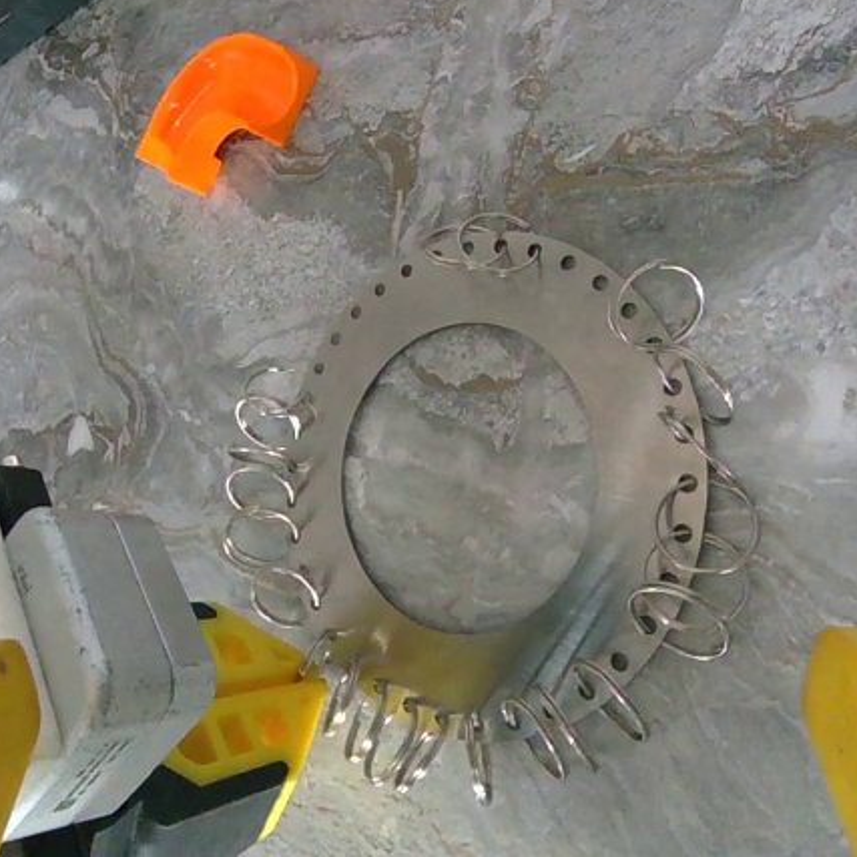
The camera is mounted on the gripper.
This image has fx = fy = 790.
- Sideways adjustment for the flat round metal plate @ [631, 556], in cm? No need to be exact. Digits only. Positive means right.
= 5
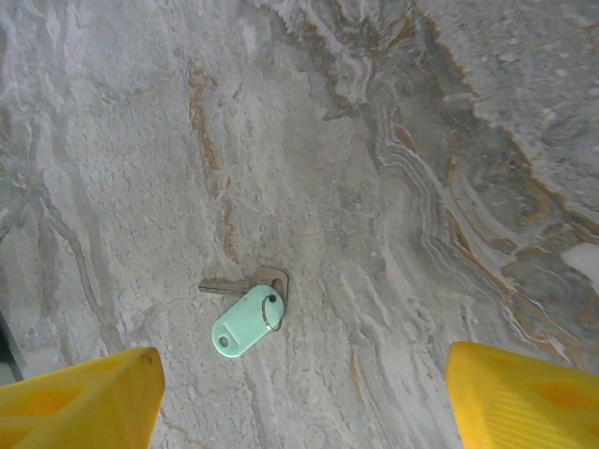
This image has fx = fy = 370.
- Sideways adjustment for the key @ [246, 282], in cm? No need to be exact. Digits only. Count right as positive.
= -3
